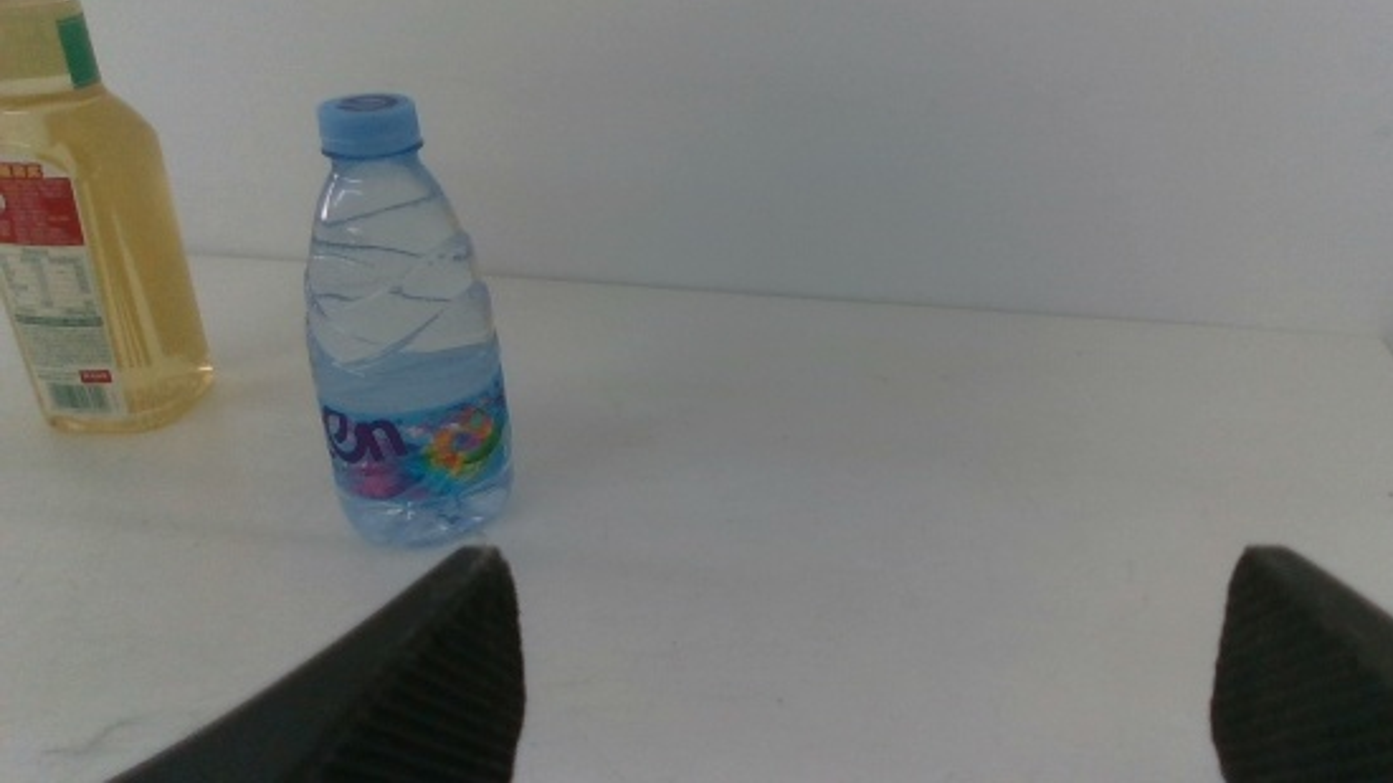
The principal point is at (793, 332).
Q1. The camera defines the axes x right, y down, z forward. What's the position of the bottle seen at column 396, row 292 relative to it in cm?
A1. (-13.7, -1.4, 39.7)

